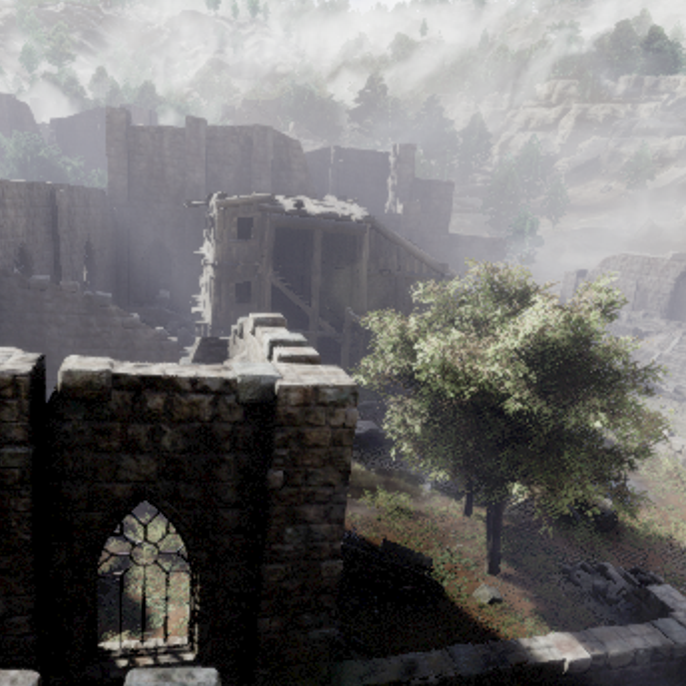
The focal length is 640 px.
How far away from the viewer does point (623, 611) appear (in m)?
16.0

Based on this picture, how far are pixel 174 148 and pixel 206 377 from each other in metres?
36.4

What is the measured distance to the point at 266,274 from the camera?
29.1 metres

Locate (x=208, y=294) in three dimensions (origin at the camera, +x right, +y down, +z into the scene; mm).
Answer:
(-6532, -2303, 31271)

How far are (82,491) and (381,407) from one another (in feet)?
72.0

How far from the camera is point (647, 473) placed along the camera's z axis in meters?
26.8

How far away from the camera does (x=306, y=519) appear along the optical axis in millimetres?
10172

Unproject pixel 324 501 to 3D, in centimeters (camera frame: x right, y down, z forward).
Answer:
(-31, 258, 1019)

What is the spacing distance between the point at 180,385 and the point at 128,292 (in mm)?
36633

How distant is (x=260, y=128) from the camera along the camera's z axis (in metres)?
42.0

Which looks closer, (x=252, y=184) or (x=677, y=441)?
(x=677, y=441)

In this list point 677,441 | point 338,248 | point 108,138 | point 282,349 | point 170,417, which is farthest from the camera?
point 108,138

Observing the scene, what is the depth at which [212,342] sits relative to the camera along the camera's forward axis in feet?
64.1

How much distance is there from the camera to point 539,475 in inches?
558

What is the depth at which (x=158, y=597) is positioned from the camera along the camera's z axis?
14.7 m

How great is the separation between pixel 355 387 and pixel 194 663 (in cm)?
551

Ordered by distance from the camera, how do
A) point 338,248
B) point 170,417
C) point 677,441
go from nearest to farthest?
point 170,417, point 677,441, point 338,248

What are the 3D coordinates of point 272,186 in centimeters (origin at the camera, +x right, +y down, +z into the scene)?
(-469, -1026, 4316)

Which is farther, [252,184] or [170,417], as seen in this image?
[252,184]

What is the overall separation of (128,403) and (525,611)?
11855 millimetres

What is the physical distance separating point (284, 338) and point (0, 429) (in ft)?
16.9

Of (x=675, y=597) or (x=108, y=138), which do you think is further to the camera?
(x=108, y=138)

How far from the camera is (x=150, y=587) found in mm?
15025
